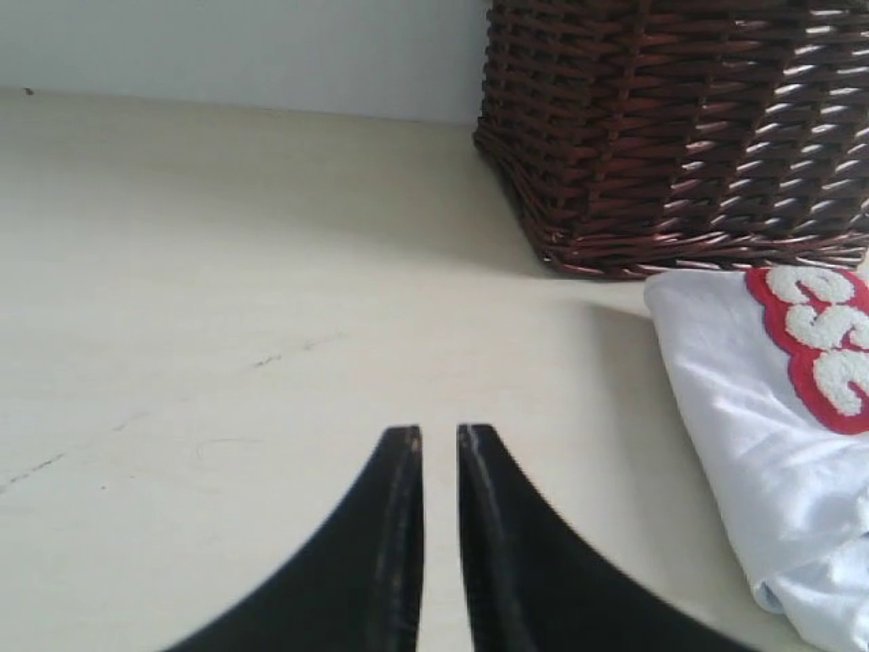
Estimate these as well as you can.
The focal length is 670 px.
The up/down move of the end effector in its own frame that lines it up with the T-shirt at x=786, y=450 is 0.109m down.
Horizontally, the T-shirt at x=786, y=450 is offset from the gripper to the right.
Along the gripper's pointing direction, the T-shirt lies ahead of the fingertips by 0.174m.
